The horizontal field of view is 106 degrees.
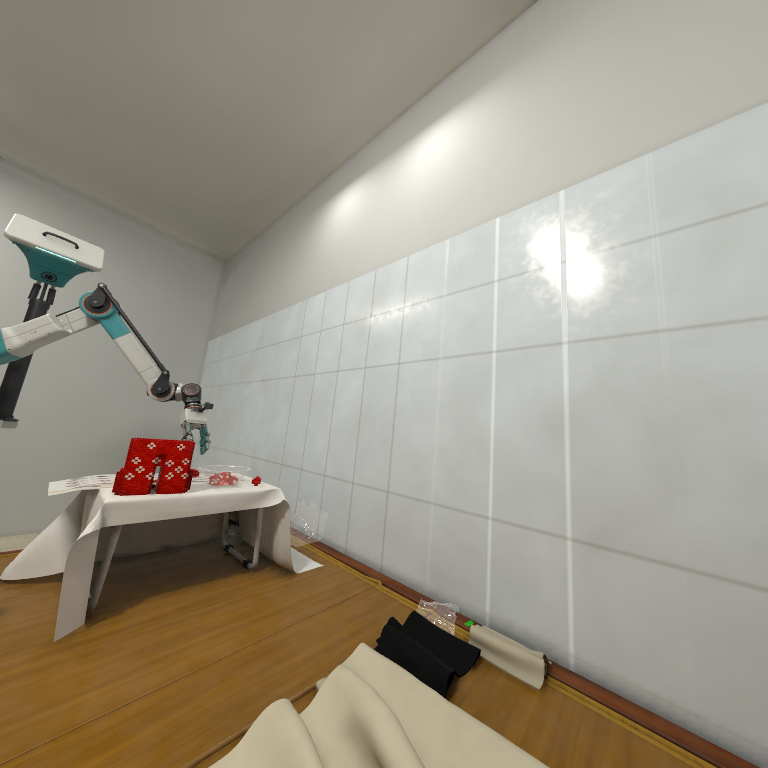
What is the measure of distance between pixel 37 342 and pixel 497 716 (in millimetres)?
1706

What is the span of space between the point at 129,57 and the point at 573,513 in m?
2.65

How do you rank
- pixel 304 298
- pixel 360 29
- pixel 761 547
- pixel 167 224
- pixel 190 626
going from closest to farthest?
pixel 761 547 < pixel 190 626 < pixel 360 29 < pixel 304 298 < pixel 167 224

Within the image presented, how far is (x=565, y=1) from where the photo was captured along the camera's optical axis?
1029mm

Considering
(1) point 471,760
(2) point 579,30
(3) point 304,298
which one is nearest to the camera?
(1) point 471,760

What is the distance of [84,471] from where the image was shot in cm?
227.4

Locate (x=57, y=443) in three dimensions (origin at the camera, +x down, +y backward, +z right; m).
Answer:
(0.448, -2.177, -2.457)

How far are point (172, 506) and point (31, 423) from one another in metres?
2.37

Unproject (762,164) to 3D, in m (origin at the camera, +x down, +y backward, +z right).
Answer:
(-0.474, -0.625, 0.818)

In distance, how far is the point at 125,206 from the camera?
2424mm

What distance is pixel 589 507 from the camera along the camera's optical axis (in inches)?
27.66

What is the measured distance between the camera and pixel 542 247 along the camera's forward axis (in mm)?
903

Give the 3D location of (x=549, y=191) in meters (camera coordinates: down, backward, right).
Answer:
(-0.619, -0.930, 0.532)

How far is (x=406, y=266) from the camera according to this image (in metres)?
1.29

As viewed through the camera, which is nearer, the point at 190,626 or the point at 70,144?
the point at 190,626

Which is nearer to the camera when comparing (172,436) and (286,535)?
(286,535)

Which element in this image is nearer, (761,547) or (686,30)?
(761,547)

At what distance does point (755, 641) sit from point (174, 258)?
3899mm

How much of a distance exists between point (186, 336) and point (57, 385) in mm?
965

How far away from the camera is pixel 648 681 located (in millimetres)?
586

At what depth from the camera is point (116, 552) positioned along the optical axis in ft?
3.17

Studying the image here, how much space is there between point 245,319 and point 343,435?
1.68m

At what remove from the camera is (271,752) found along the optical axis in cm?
41.5
